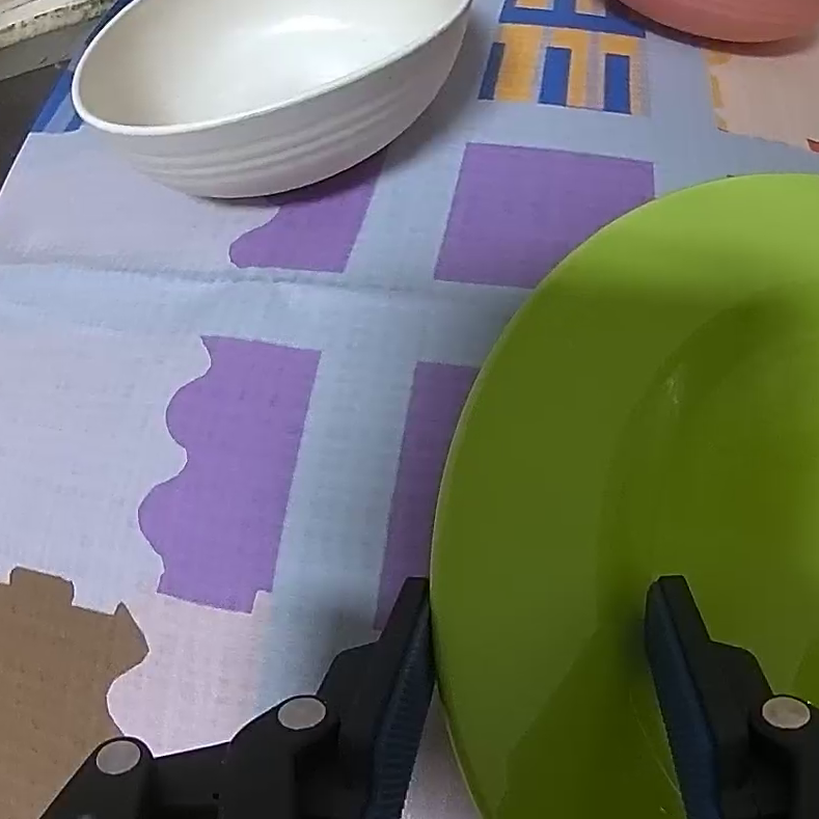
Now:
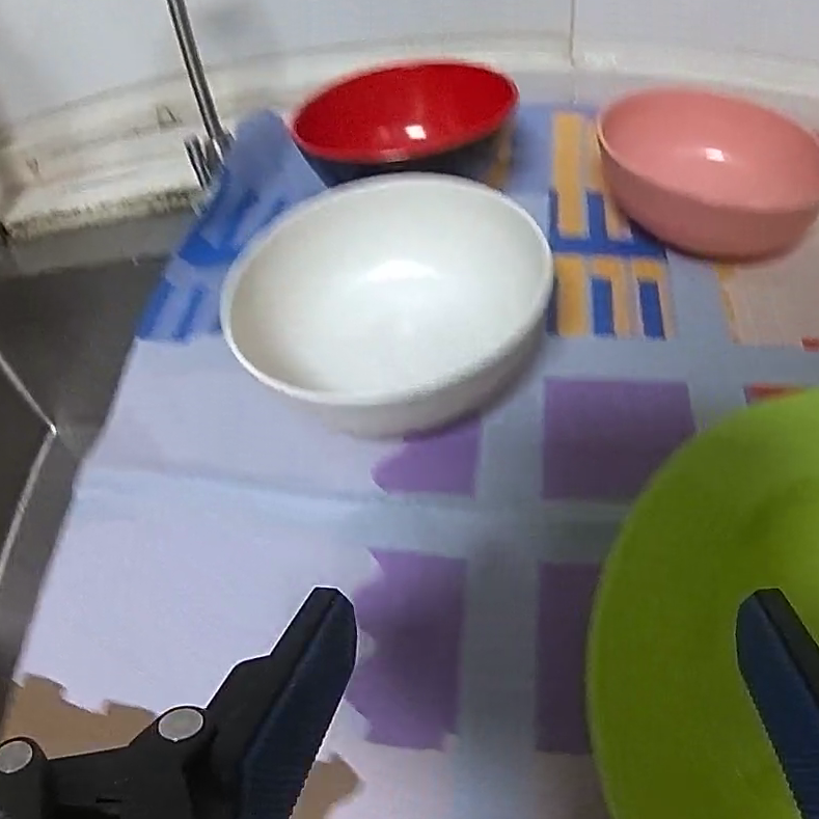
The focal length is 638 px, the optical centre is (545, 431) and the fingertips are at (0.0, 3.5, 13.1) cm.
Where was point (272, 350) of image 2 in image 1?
[129, 102]
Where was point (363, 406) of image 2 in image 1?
[204, 137]
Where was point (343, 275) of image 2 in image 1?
[238, 30]
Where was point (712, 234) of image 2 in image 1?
[701, 4]
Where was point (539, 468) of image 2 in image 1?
[438, 243]
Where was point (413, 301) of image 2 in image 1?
[309, 48]
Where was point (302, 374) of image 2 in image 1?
[154, 120]
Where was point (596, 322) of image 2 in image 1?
[544, 90]
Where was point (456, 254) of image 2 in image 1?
[372, 1]
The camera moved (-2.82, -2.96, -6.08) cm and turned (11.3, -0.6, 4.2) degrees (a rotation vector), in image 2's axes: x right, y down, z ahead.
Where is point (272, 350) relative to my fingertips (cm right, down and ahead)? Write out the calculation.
Same point in image 1: (129, 102)
Lens distortion: too large to triangulate
Depth: about 23.5 cm
Right of the camera: about -10.8 cm
Down from the camera: about -3.2 cm
From the fingertips = (right, down, depth) - fingertips = (-10.8, -3.2, 23.5) - (0.0, 3.5, 13.1) = (-10.8, -6.7, 10.4) cm
Between the fingers? no
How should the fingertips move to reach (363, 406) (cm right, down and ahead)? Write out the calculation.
Same point in image 1: (204, 137)
Lens distortion: too large to triangulate
Depth: about 19.4 cm
Right of the camera: about -5.7 cm
Down from the camera: about -0.8 cm
From the fingertips = (right, down, depth) - fingertips = (-5.7, -0.8, 19.4) - (0.0, 3.5, 13.1) = (-5.7, -4.3, 6.3) cm
Between the fingers? no
